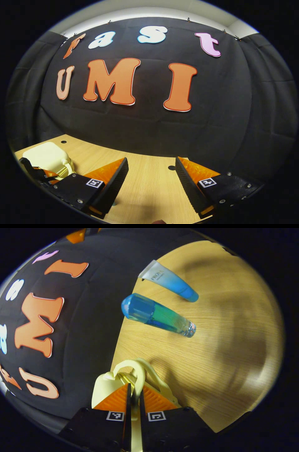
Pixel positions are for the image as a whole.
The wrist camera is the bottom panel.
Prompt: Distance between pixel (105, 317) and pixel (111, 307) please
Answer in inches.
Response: 3.5 inches.

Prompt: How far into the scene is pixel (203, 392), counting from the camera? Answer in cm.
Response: 14.9 centimeters.

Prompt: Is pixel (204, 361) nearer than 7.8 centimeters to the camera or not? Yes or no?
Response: No.

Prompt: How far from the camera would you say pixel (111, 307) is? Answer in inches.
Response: 23.8 inches.

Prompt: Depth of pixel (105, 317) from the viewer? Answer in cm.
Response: 59.0 centimeters.

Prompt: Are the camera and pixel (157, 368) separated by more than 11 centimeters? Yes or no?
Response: Yes.

